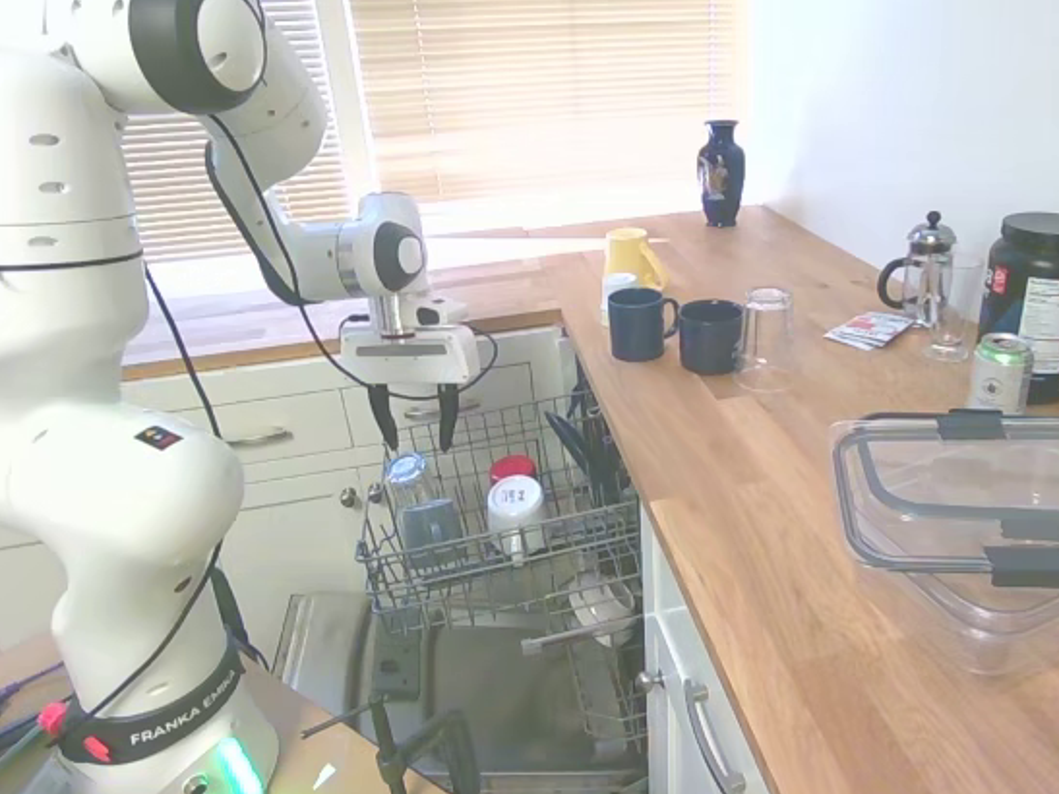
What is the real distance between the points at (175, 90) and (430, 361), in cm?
52.8
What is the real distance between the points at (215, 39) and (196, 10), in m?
0.021
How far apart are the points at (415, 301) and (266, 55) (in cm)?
45.5
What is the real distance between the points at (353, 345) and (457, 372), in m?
0.164
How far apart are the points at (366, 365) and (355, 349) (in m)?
0.028
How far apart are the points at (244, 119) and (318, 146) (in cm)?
8.2
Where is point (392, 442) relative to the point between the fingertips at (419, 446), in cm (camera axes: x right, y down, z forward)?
-4.0, -0.4, 0.7
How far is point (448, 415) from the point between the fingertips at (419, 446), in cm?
7.2
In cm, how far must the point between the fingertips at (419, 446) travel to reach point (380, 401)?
8.3
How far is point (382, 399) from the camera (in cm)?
106.3
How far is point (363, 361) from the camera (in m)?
1.053
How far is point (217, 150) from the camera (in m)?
0.741
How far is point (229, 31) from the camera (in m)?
0.539
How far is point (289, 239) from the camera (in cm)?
90.6
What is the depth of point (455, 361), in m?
1.006
